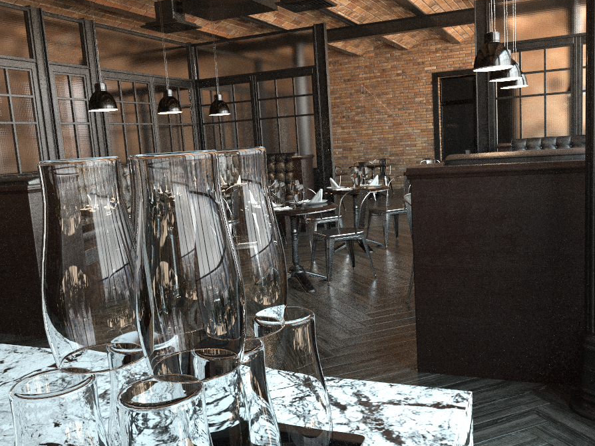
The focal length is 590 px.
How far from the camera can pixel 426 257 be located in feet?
10.5

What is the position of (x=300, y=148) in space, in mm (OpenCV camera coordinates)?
(48, -1176, 9348)

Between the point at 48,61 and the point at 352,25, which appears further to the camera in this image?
the point at 352,25

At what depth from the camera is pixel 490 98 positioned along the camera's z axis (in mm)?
8113

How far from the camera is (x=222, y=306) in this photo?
1.75 feet

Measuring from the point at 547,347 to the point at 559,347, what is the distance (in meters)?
0.06

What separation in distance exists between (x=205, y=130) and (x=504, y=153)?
743 cm

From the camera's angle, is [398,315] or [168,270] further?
[398,315]

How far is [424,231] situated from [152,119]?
259 inches

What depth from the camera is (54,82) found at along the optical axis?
7192 millimetres

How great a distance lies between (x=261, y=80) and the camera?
943 cm

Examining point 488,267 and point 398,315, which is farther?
point 398,315

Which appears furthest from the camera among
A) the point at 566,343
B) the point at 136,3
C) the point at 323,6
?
the point at 136,3

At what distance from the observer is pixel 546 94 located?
783 cm

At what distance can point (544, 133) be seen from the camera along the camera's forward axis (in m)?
7.91

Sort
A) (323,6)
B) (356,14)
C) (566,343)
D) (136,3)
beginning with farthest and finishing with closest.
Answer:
(356,14)
(136,3)
(323,6)
(566,343)

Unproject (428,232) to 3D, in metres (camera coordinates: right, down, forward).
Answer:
(0.71, 0.05, 3.17)

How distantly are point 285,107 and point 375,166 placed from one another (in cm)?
421

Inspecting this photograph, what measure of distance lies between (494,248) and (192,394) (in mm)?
2767

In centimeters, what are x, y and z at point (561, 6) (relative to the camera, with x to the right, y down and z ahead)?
(341, -280, 763)

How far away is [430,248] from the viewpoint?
3183 millimetres

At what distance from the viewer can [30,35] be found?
22.6ft

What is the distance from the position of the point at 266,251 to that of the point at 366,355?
312 cm
